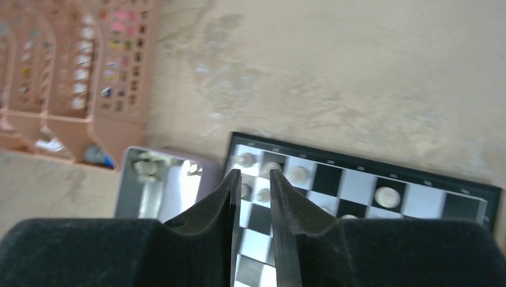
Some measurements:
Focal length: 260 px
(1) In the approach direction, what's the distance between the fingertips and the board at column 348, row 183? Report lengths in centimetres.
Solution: 6.1
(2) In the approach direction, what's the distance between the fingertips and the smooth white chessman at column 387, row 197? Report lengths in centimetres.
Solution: 4.1
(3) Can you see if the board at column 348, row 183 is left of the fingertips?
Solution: Nope
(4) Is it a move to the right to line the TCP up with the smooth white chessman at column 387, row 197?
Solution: Yep
